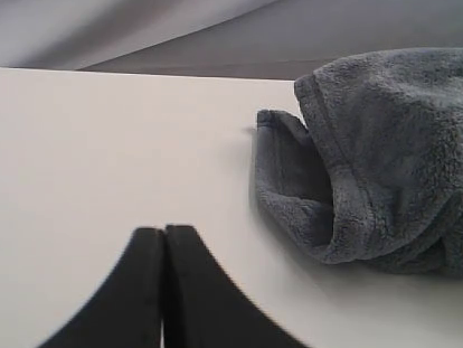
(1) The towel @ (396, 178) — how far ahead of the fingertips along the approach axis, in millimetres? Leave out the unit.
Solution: 213
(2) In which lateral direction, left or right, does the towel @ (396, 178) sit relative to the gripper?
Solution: right
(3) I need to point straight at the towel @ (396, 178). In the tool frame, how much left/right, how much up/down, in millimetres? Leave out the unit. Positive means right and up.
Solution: [146, -70]
